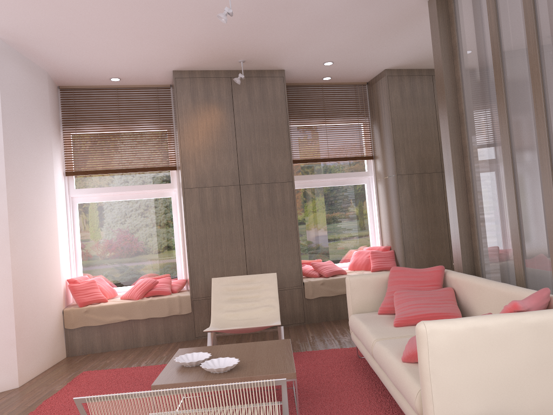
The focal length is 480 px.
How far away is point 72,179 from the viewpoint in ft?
19.9

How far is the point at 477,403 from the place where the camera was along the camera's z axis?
84.4 inches

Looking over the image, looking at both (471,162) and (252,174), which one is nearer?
(471,162)

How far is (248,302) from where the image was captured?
195 inches

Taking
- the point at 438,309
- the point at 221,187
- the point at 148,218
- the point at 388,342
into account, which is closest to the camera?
the point at 388,342

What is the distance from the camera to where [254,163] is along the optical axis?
5.97 m

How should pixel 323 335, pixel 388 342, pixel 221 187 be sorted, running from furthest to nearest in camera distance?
pixel 221 187 → pixel 323 335 → pixel 388 342

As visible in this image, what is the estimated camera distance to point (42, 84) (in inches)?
210

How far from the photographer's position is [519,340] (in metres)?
2.16

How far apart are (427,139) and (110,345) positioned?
4810 mm

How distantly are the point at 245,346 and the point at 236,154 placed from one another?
2.93 metres

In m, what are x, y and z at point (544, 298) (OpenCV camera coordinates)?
(1.37, 0.46, 2.45)

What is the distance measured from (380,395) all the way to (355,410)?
31cm

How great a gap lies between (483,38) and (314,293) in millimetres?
3512

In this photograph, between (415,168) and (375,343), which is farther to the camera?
(415,168)

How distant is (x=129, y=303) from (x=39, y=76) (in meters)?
2.71

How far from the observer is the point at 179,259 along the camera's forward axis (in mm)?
6371

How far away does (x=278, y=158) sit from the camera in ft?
19.8

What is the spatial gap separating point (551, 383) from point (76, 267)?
5.43m

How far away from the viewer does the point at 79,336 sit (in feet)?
17.7

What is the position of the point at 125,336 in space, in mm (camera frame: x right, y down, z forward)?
(-1739, 1484, 5497)

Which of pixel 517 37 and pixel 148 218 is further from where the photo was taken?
pixel 148 218

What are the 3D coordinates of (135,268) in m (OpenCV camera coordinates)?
(-1.84, 0.80, 6.26)
